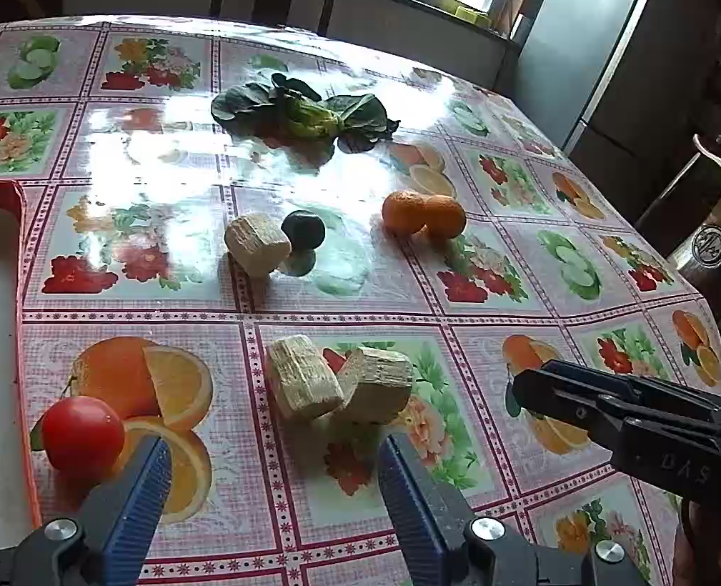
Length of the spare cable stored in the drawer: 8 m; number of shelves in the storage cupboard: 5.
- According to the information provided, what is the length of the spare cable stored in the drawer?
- The spare cable stored in the drawer is 8 m long.
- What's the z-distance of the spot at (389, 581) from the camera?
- About 0.156 metres.
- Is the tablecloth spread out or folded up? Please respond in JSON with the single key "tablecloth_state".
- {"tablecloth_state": "spread out"}
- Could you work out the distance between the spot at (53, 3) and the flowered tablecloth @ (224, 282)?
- They're about 1.591 metres apart.
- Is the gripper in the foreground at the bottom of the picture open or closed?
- It is open
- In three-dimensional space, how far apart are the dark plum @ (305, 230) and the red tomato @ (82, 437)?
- Around 0.178 metres, point to point.
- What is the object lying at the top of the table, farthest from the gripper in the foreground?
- A leafy green vegetable
